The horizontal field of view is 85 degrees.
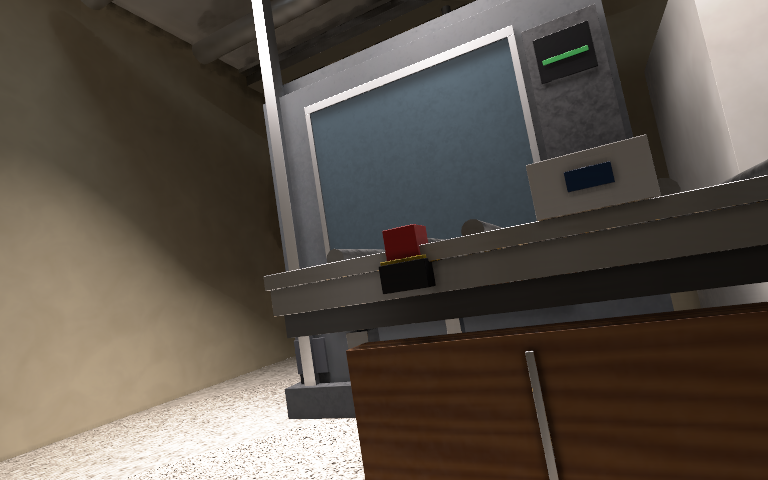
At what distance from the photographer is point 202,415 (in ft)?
11.88

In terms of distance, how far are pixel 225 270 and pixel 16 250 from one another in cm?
226.8

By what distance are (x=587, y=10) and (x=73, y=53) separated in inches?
188.54

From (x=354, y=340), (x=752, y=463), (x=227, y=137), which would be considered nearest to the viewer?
(x=752, y=463)

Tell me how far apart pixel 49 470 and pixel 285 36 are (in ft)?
18.05

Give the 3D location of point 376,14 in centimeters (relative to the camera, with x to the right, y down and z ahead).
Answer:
(-10.0, -299.6, 554.8)

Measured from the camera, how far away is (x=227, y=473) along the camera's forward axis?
223.8 cm

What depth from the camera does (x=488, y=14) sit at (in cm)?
261.8

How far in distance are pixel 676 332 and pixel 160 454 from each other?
3.06m

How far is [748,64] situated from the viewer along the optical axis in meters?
2.14

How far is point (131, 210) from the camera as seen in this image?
4.52 meters

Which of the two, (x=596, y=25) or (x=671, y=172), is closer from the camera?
(x=596, y=25)

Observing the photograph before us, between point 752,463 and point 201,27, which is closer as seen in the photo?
point 752,463

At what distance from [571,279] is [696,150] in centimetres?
241.5

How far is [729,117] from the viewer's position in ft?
7.11

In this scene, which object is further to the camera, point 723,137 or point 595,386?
point 723,137

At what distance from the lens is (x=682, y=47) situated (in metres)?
2.59

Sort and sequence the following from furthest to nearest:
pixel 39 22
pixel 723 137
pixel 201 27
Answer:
pixel 201 27 → pixel 39 22 → pixel 723 137

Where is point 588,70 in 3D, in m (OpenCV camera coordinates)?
(1.136, -0.942, 2.320)

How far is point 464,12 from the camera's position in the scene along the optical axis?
278.8 cm

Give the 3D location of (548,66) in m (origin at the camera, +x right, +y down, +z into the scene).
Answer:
(0.947, -0.999, 2.403)

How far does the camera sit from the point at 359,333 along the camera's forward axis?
135.4 cm

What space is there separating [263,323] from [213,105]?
3.18 meters
